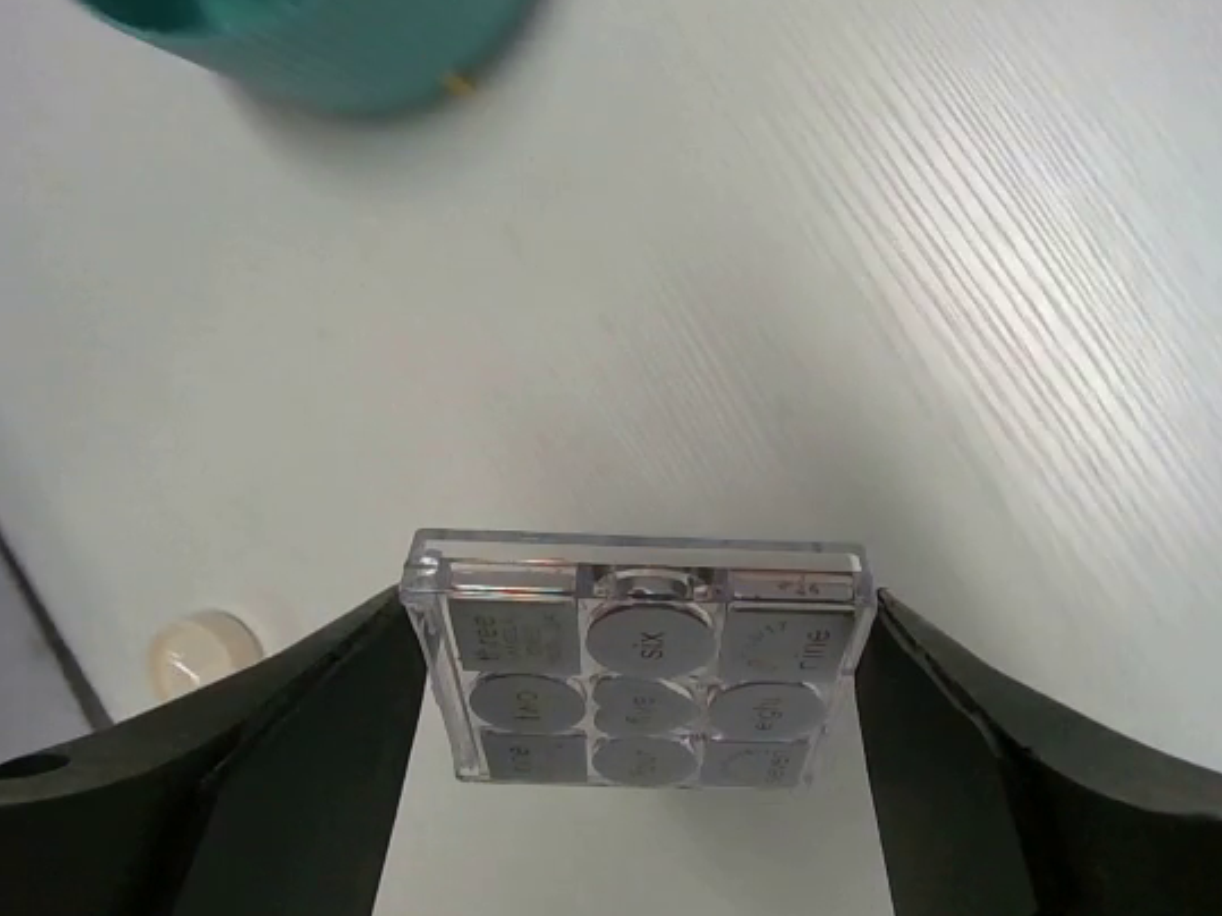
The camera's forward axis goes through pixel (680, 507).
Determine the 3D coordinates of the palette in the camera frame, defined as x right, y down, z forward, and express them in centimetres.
(-1.4, 2.4, 13.9)
